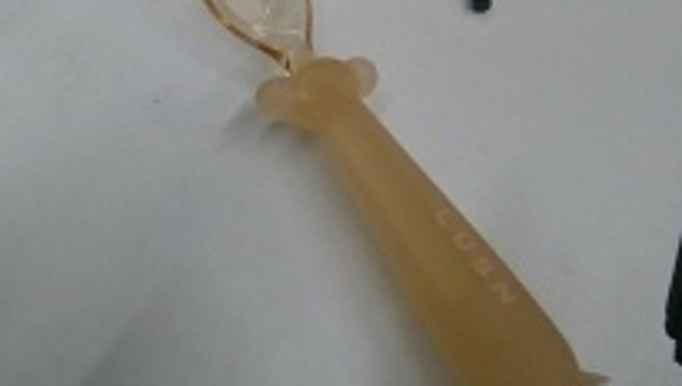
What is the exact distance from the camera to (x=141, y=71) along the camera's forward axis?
15.1cm

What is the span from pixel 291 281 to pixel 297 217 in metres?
0.013

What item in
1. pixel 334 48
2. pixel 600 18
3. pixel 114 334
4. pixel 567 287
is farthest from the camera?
pixel 600 18

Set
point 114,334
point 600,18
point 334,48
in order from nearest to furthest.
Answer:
point 114,334
point 334,48
point 600,18

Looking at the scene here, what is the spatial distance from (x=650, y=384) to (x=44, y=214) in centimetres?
11.2

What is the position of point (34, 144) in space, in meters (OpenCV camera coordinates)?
(-0.061, -0.009, 0.137)

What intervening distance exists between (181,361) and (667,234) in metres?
0.099

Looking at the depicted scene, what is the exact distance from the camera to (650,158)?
0.164 metres

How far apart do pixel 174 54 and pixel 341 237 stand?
5.6cm

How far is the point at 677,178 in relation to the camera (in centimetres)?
16.2

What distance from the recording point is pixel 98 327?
12.1 cm

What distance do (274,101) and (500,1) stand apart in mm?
71

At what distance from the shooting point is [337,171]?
147mm

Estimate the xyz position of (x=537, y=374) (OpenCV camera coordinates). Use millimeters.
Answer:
(28, 26, 112)

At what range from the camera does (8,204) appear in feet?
0.424

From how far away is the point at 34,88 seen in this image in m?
0.144

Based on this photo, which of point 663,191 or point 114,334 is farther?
point 663,191

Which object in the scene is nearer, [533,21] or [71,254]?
[71,254]

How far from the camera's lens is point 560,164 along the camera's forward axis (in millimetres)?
158

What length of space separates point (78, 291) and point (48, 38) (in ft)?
0.202

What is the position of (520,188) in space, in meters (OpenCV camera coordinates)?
(0.036, -0.001, 0.153)

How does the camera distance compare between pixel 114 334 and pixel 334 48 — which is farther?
pixel 334 48

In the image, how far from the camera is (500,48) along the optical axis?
17.4 cm
